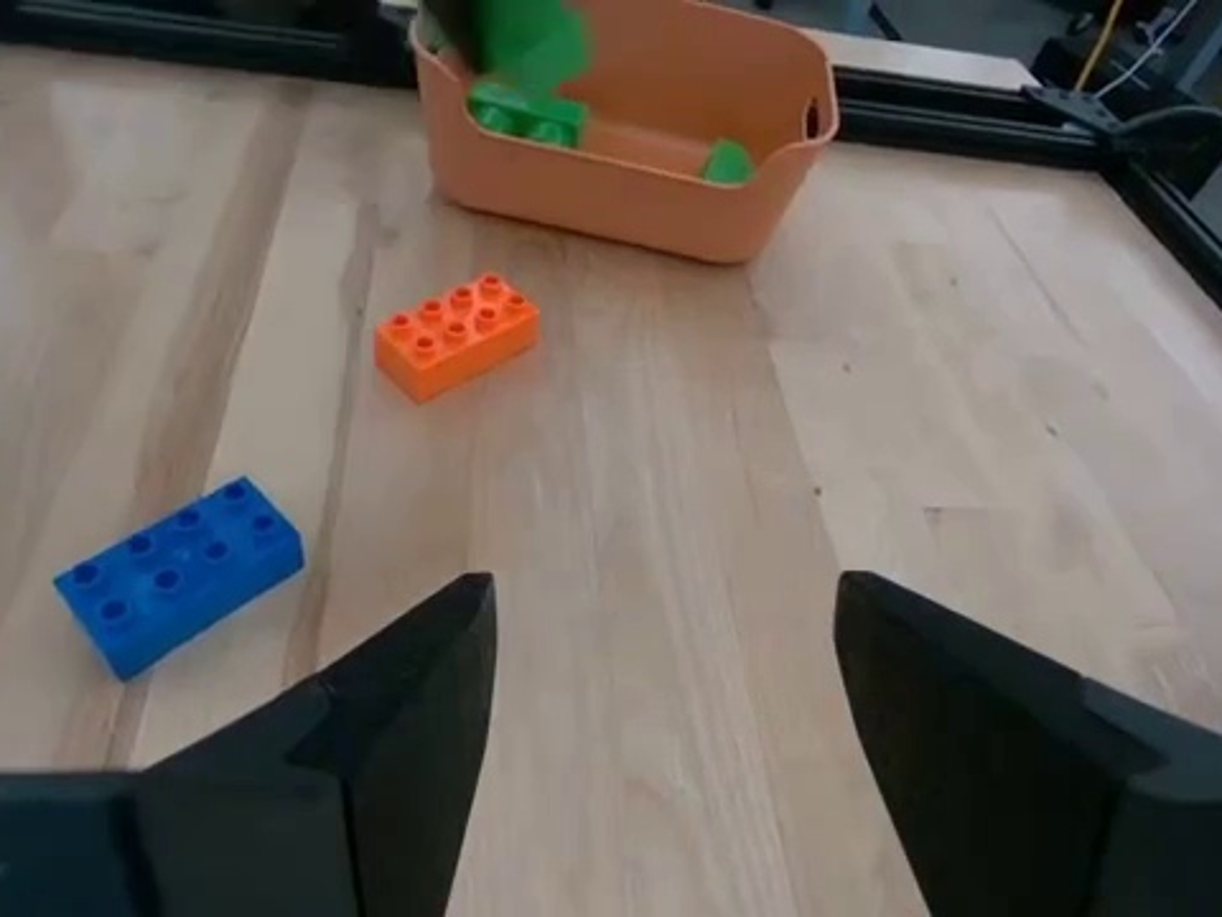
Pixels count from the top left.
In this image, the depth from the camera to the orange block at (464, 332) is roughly 33.1 centimetres.
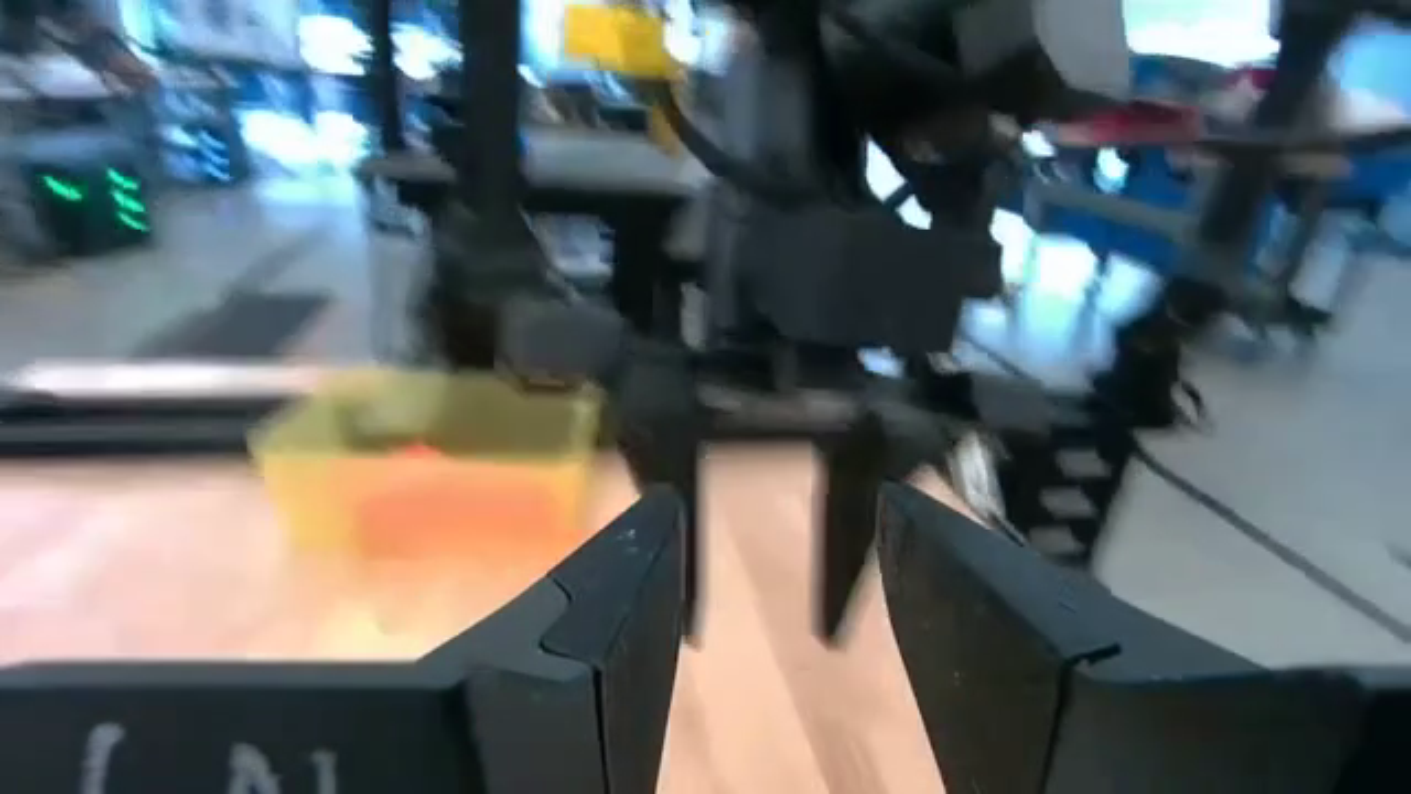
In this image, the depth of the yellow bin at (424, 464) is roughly 40.1 centimetres.
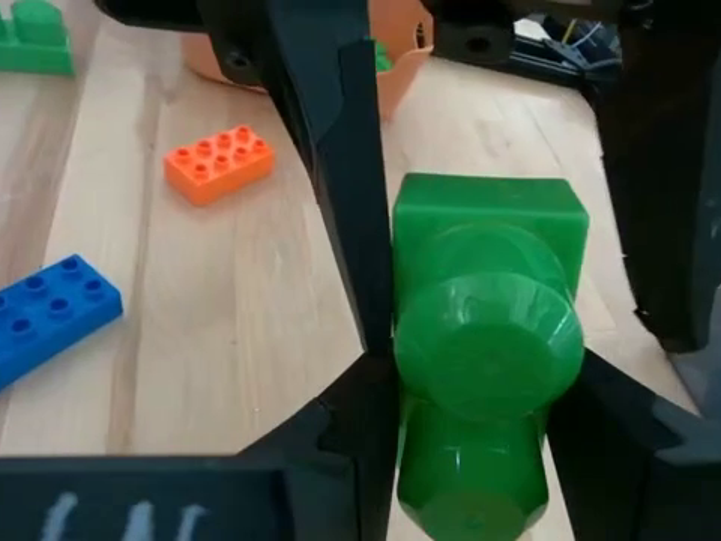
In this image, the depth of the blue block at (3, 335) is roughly 20.4 centimetres.
